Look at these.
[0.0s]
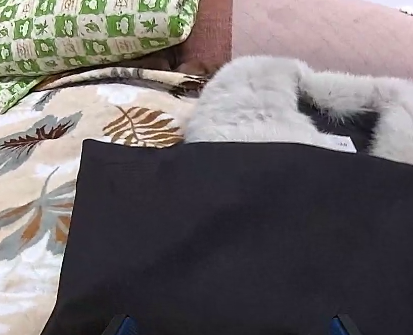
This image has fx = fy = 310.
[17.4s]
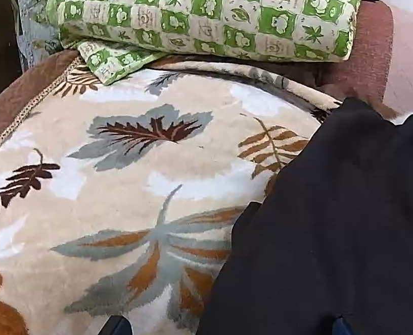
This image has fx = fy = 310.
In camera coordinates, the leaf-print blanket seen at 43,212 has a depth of 25.6 centimeters.
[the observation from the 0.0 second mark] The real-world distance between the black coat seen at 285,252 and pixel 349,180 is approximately 6.6 centimeters.
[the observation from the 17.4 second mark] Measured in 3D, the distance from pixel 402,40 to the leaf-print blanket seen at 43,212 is 53.3 centimeters.
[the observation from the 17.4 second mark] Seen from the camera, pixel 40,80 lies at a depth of 46.1 centimeters.
